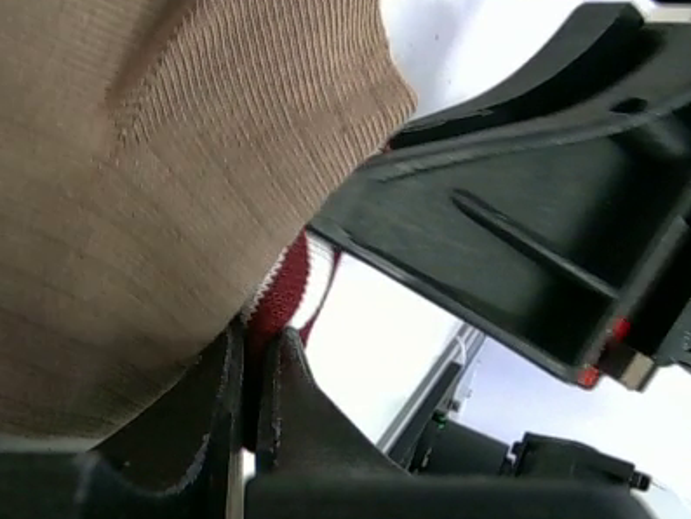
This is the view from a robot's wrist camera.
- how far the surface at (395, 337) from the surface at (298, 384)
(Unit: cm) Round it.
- Approximately 26 cm.
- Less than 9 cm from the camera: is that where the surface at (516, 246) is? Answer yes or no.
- no
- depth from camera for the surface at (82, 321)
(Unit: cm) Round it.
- That's 11 cm.
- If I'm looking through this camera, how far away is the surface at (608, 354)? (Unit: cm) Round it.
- I'd estimate 17 cm.
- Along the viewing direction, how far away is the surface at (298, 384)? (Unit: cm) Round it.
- 11 cm or so.
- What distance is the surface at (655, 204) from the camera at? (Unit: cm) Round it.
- The depth is 17 cm.
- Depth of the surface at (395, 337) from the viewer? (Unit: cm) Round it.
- The surface at (395, 337) sits about 36 cm away.
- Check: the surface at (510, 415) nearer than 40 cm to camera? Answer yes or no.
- no
